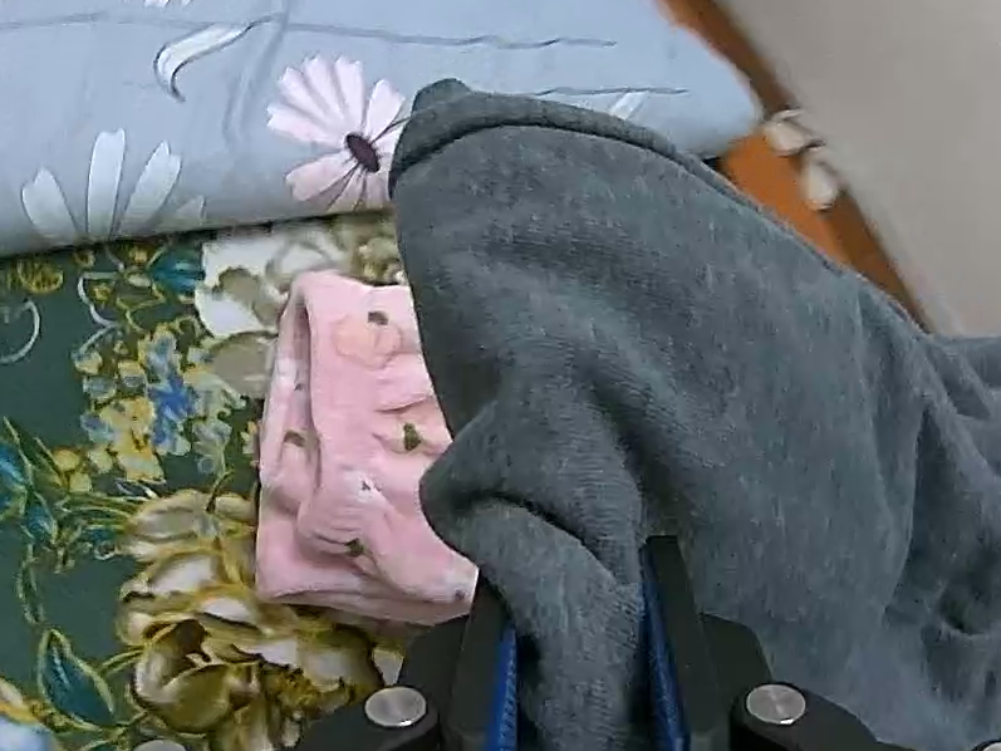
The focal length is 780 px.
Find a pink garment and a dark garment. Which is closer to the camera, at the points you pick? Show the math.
Pink garment: pixel (356, 430), depth: about 42.7 cm
Dark garment: pixel (641, 351), depth: about 12.5 cm
Compare the depths: 12.5 < 42.7
Closer to the camera: dark garment
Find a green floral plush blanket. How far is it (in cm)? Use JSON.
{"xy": [27, 538], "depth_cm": 38.8}
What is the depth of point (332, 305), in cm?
43.1
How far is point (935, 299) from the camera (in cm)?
172.1
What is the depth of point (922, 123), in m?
1.64
